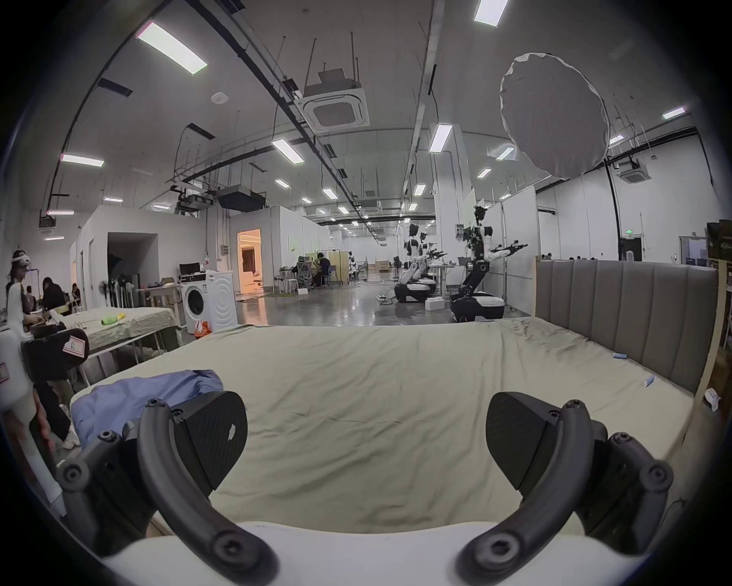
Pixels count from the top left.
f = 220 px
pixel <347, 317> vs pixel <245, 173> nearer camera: Pixel <347, 317>
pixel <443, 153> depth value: 18.4ft
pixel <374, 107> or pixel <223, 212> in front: Pixel <374, 107>
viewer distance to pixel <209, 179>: 19.3ft
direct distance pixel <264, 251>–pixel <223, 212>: 7.9ft
